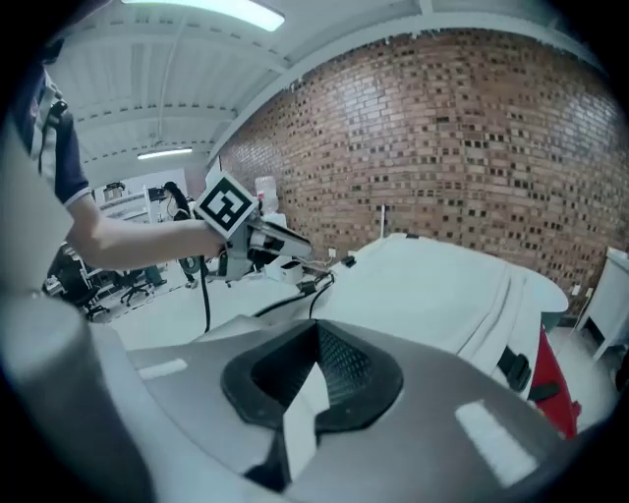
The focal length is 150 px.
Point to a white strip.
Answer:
(300,419)

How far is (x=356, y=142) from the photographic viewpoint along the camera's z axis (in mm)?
1107

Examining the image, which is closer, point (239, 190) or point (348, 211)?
point (239, 190)

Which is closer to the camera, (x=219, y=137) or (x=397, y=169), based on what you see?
(x=397, y=169)

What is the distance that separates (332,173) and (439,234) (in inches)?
42.58

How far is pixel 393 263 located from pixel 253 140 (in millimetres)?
2604

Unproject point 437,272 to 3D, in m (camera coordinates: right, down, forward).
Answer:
(0.189, 0.038, 0.195)

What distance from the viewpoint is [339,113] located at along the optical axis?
1074mm

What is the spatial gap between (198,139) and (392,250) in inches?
178.20

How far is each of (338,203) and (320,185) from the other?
0.281 m

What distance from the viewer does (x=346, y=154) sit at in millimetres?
1199

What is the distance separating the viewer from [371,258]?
0.322 meters

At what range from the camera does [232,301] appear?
1.642 meters

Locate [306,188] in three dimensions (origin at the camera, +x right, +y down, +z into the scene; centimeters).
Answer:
(-13.1, -68.0, 160.1)

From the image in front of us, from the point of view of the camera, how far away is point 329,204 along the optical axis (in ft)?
4.881

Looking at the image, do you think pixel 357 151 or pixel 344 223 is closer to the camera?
pixel 357 151

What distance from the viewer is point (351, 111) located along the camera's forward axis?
1.010 meters

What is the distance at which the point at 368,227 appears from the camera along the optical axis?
1316 millimetres
